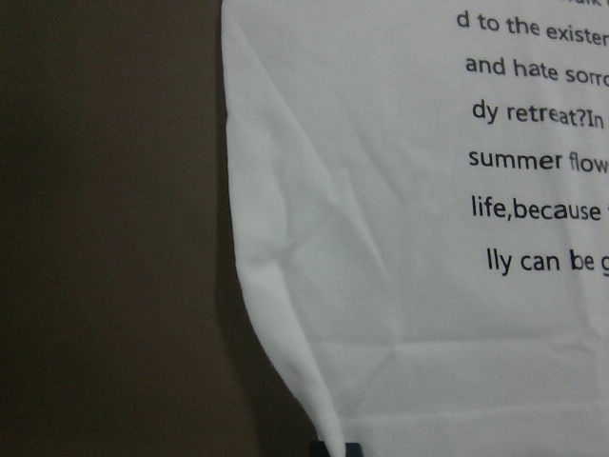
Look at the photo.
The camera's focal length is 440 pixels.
Input: Give me the range from the camera to point column 111, row 84.
Output: approx. 170 mm
Input: Measure how far point column 267, row 174 and point column 566, row 271 are from each other.
Output: approx. 134 mm
Input: Compute the depth of point column 581, row 225 in camera coordinates.
Output: approx. 196 mm
